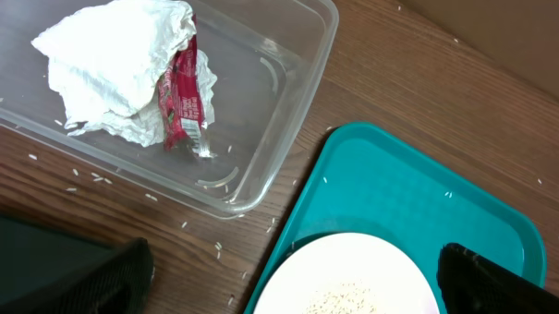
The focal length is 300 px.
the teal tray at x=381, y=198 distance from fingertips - 250mm.
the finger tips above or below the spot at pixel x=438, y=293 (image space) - Above.
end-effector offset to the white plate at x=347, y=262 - Right by 50mm, down by 153mm, forward by 140mm.
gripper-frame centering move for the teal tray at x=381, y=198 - Right by 92mm, down by 120mm.
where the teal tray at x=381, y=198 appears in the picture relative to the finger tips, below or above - Above.
